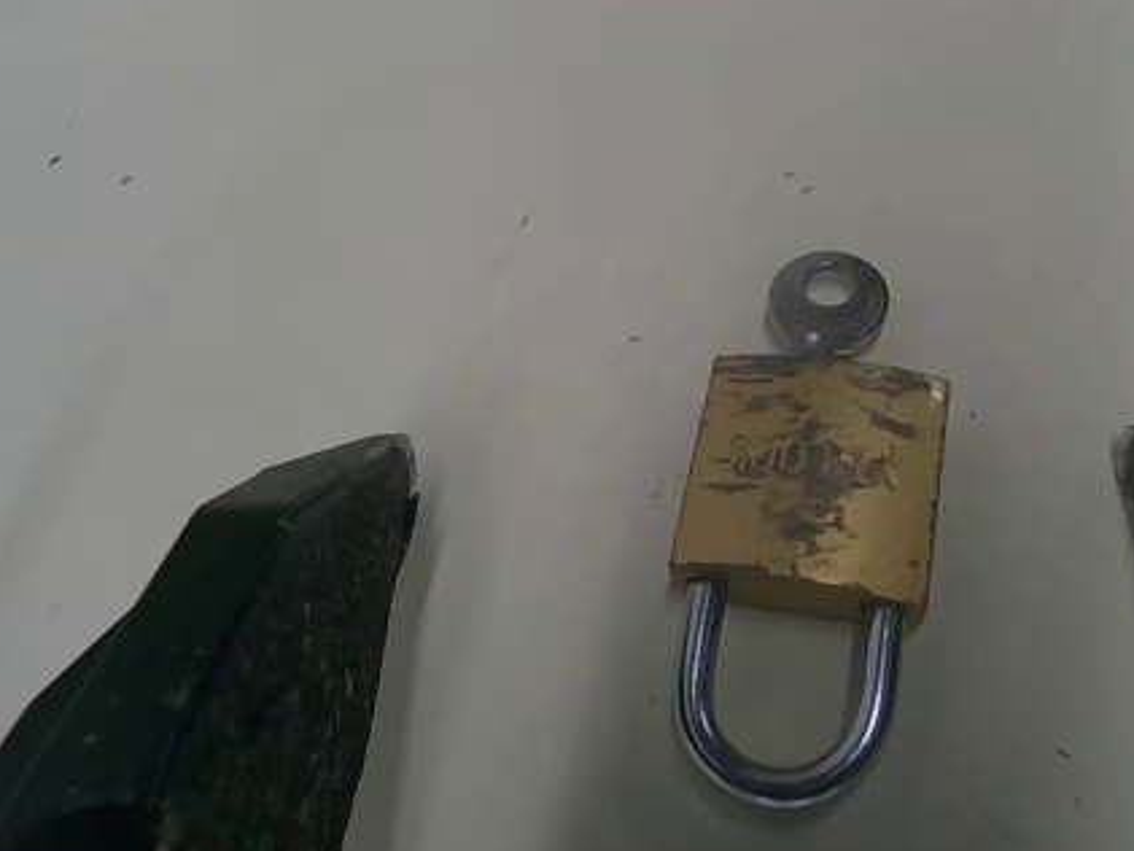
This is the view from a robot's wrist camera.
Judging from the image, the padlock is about 0.055 m long.
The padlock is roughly 0.022 m across.
